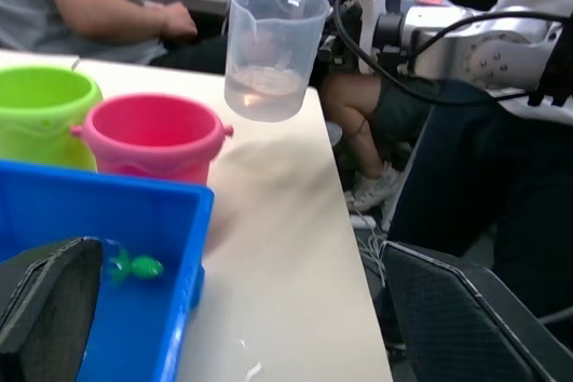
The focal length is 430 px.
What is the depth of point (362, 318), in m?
0.33
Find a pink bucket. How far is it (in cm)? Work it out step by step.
Location: (122, 130)
Edges: (75, 126), (221, 144)
Size in the image = sqrt((221 - 75)^2 + (144 - 126)^2) = 147 px
True size: about 12.0 cm
Distance from the camera = focal length * true size / size in the image = 430 * 12.0 / 147 = 35.1 cm
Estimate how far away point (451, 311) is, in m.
0.07
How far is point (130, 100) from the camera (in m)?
0.38
